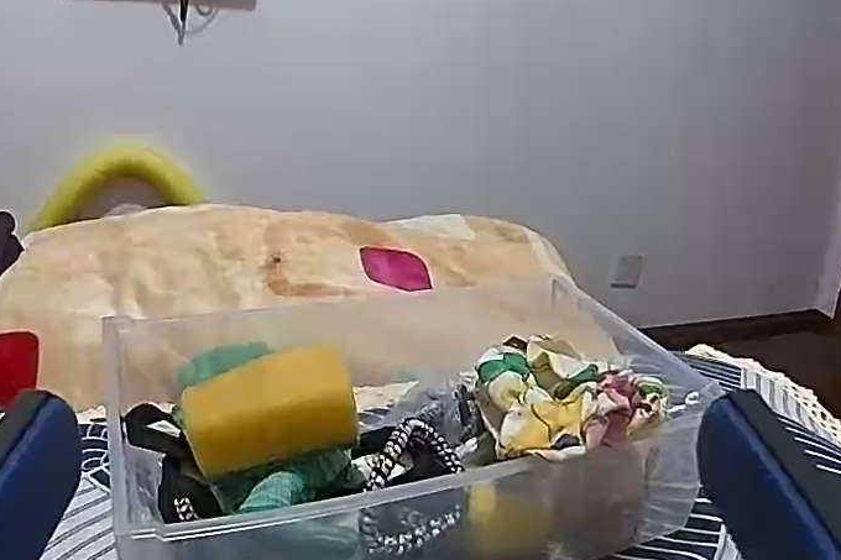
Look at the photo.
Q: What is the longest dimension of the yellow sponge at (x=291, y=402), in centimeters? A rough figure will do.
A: Roughly 6 centimeters at its longest.
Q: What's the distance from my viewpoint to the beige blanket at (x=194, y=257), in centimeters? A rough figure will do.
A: Close to 82 centimeters.
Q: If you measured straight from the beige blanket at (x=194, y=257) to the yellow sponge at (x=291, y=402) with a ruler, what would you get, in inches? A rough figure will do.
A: It's about 23 inches.
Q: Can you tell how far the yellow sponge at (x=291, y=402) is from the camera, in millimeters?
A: It's roughly 269 millimeters from the lens.
